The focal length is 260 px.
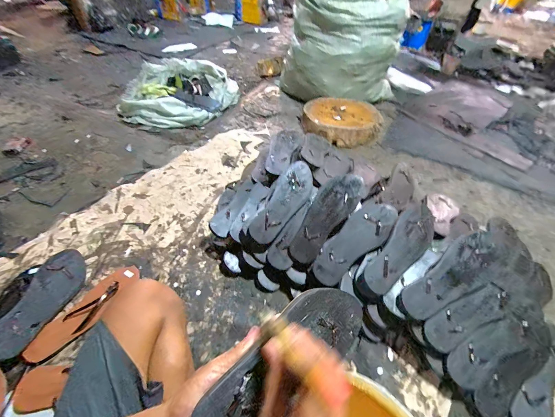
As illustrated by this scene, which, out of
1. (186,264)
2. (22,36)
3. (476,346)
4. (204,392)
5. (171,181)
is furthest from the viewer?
(22,36)

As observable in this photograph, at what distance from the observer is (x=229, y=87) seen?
1.412m

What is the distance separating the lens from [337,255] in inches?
24.39

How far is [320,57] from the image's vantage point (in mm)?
1278

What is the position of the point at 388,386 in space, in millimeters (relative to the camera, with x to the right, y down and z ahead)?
(232, 370, 540)

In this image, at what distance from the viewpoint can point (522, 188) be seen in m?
1.038

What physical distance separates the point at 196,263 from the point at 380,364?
0.514 m

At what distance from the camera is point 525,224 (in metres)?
0.895

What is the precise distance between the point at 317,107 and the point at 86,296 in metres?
1.212

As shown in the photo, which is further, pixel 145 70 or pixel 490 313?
pixel 145 70

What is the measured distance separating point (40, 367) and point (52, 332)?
66 mm

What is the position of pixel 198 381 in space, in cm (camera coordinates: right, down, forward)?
(-8.2, 18.0, 27.0)

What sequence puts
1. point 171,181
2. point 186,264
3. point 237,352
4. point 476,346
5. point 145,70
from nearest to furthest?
point 237,352
point 476,346
point 186,264
point 171,181
point 145,70

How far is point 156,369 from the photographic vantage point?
40.6 cm

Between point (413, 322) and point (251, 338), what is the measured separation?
40.4 cm

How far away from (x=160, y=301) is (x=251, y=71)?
1889 mm

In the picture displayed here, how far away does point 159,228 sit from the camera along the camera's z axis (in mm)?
808

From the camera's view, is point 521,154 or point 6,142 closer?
point 6,142

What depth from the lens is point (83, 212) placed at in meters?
0.825

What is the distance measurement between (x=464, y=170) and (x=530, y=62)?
1.516 meters

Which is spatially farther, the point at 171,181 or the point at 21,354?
the point at 171,181

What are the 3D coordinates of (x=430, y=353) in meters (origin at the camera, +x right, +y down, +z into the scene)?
(0.315, 0.298, 0.532)

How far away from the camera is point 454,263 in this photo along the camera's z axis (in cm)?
55.4
